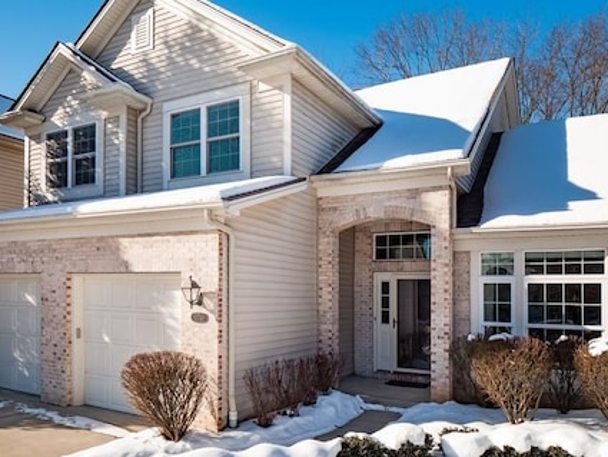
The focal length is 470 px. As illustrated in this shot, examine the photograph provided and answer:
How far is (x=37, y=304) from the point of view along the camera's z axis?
31.2ft

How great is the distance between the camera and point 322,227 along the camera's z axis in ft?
32.0

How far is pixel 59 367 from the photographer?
8.67m

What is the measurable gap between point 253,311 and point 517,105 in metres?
13.5

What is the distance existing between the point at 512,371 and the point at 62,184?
36.5 ft

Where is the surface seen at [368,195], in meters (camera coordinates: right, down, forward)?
(1.29, -0.65, 9.32)

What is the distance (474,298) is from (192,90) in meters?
7.37

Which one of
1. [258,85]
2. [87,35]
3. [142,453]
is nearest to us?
[142,453]

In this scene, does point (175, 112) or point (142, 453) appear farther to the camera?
point (175, 112)

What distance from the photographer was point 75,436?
277 inches

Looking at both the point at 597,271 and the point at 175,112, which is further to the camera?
the point at 175,112

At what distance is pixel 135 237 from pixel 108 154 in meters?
4.24

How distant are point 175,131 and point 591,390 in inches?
371

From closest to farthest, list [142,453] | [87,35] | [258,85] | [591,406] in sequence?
1. [142,453]
2. [591,406]
3. [258,85]
4. [87,35]

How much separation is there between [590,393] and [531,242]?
2.77 m

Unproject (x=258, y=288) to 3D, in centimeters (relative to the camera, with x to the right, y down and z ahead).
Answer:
(-77, 103, 796)

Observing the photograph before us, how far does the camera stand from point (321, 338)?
950cm

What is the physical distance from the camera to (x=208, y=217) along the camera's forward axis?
7.05 metres

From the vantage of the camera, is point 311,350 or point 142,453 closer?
point 142,453

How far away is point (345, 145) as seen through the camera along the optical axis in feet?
36.8

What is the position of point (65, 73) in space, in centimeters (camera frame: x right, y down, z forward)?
(-592, -383, 1195)

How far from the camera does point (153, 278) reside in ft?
26.2

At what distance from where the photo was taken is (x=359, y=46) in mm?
24071
